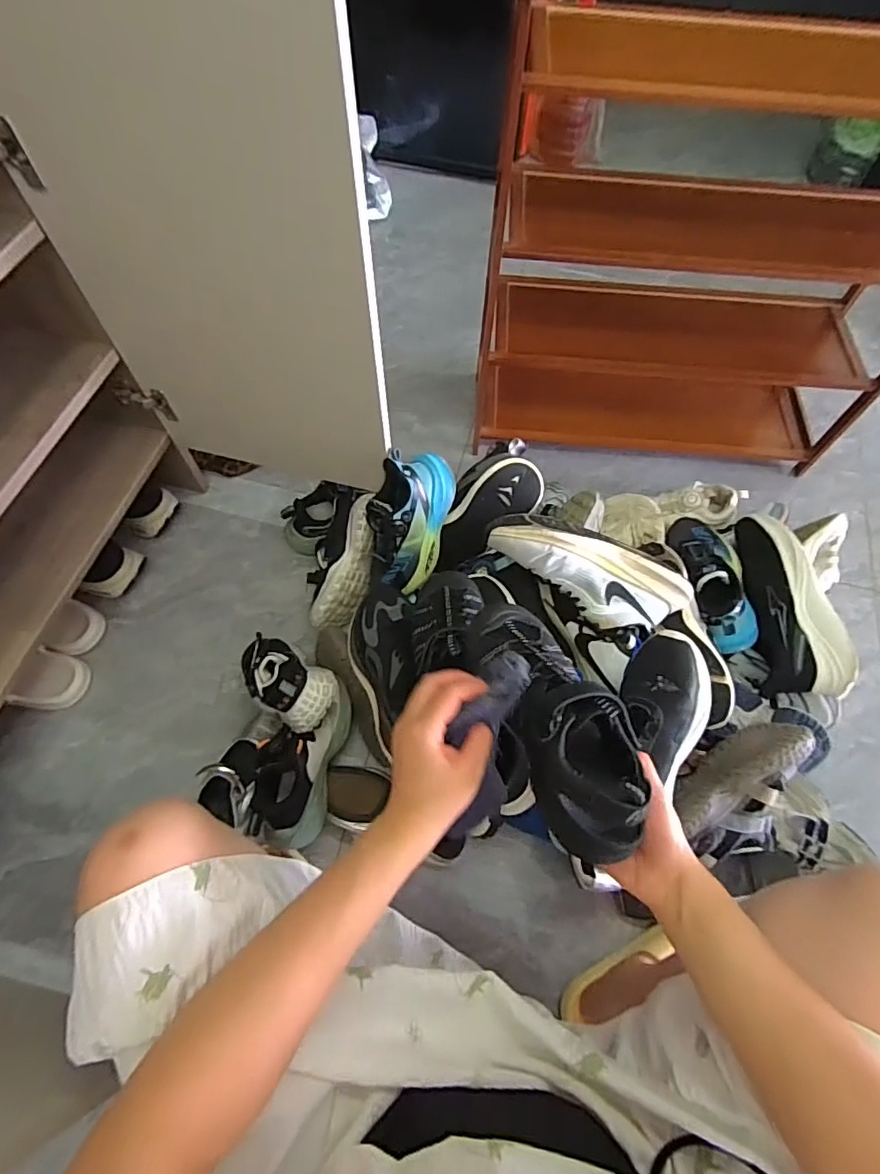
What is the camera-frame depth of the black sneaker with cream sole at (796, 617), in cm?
79.7
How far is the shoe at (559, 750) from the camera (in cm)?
44.6
